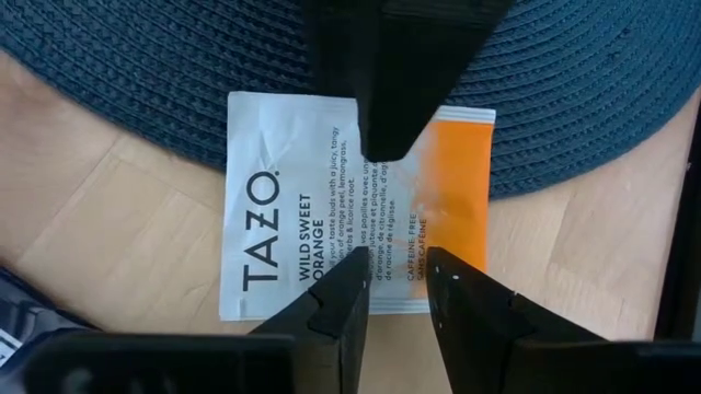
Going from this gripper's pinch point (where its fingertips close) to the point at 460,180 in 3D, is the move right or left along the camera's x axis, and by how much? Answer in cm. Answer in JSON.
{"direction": "right", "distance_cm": 2.2}

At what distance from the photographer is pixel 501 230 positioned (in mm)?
115

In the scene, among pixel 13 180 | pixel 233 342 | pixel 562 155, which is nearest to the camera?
pixel 233 342

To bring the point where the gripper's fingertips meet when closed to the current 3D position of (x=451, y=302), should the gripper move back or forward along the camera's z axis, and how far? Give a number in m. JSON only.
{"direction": "back", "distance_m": 0.032}

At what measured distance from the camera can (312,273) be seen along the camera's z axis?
0.326 ft

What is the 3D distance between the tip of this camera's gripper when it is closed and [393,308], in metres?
0.014

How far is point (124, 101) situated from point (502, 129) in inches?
4.67

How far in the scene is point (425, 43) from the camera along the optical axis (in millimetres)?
70

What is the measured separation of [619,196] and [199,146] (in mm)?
143

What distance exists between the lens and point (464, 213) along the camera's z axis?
0.350ft

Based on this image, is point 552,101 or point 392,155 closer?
point 392,155

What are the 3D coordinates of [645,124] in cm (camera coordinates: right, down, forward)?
(10.8, -2.8, 13.0)

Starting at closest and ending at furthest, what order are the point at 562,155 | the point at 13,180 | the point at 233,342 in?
the point at 233,342 → the point at 13,180 → the point at 562,155

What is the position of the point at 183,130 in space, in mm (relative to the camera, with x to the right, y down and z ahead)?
(-50, -21, 104)

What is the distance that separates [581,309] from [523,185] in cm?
4.4

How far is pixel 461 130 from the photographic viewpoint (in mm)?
110

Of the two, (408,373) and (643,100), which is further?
(643,100)

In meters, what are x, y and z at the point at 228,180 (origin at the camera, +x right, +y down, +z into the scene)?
(-0.035, -0.006, 0.098)

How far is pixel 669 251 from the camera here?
0.124 metres

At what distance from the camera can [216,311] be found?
95 millimetres

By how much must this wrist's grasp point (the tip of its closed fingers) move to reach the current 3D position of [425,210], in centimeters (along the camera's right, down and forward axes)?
(1.1, -1.6, -0.4)

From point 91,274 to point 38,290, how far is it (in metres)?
0.012

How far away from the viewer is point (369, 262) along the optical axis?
9.7cm

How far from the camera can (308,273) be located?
9.9cm

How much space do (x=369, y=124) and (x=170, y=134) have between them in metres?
0.060

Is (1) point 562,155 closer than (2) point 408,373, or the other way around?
(2) point 408,373

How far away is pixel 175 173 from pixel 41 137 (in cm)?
3.8
